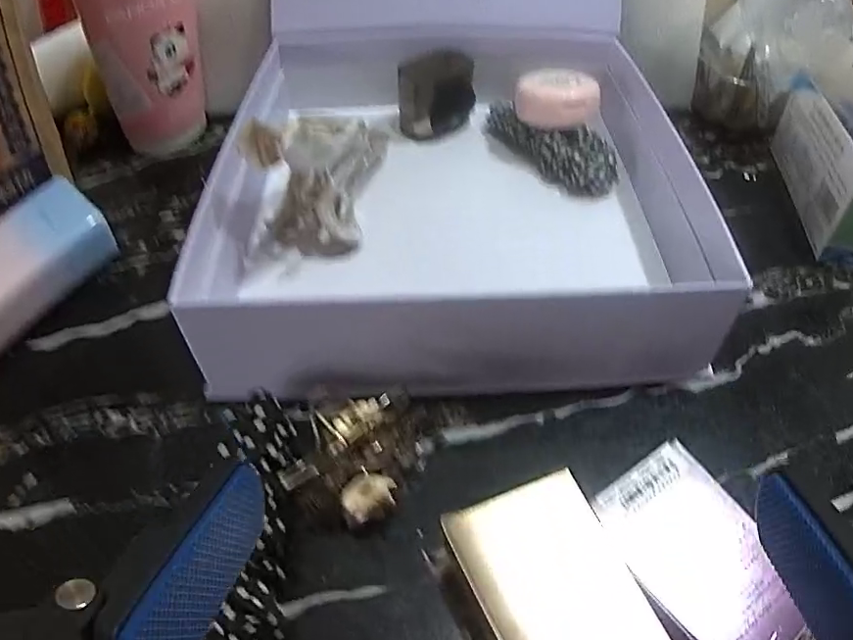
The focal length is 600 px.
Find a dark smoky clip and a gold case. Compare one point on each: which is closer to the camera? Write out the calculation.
Dark smoky clip: at (437, 95), depth ≈ 34.0 cm
Gold case: at (572, 629), depth ≈ 15.2 cm
Compare the depths: 15.2 < 34.0
Closer to the camera: gold case
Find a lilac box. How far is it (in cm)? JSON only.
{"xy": [469, 335], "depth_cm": 22.1}
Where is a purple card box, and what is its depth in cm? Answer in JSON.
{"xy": [714, 570], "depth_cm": 18.5}
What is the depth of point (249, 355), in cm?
21.6
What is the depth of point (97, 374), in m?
0.233
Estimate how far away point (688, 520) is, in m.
0.198
